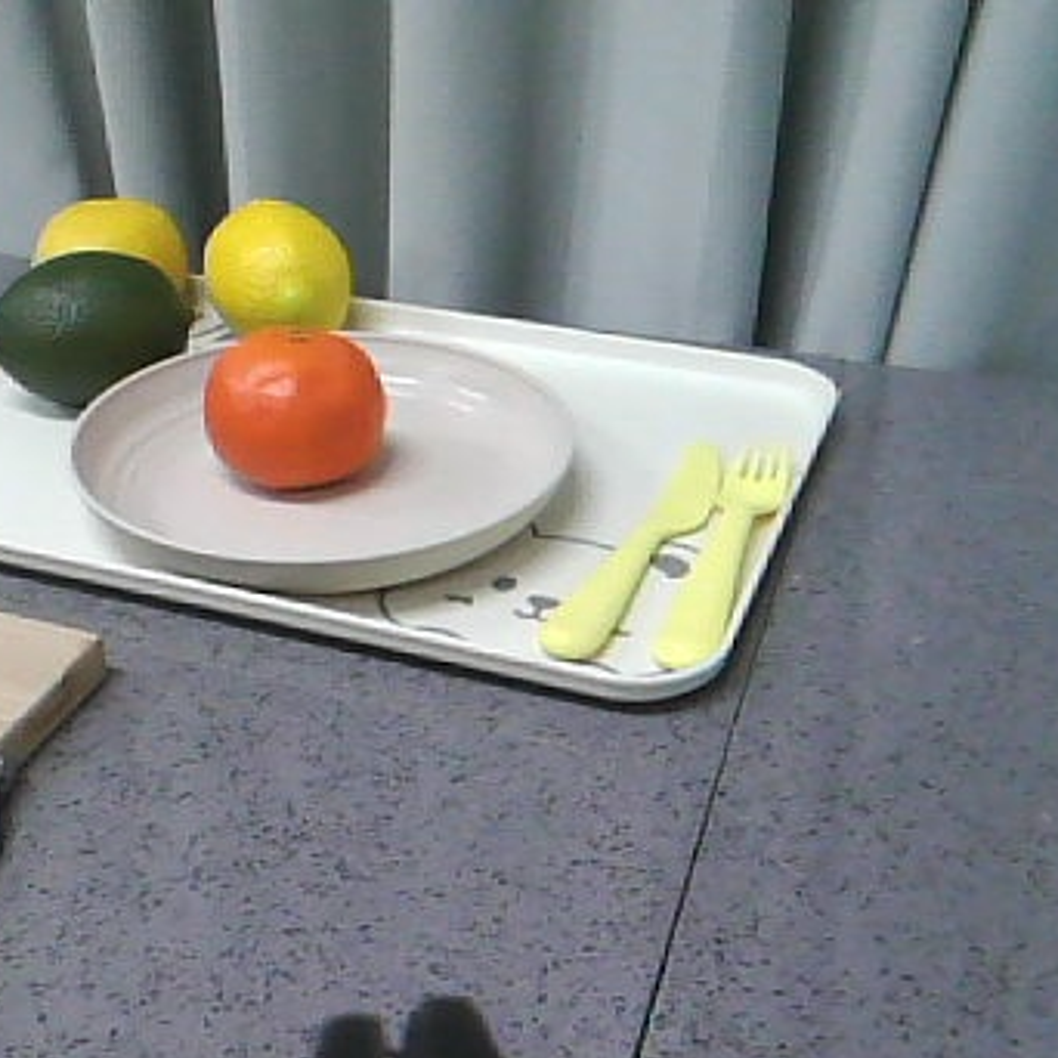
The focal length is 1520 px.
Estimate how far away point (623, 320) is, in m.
0.755
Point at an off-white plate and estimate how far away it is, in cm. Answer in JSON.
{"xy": [477, 434], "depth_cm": 64.9}
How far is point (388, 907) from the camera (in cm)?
42.4
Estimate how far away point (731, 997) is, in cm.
39.6
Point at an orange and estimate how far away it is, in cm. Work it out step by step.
Position in the image: (292, 394)
Opposite edges: (205, 409), (385, 409)
Size in the image = 385 - 205 = 180 px
Real size: about 6.9 cm
Depth = focal length * real size / size in the image = 1520 * 6.9 / 180 = 58.3 cm
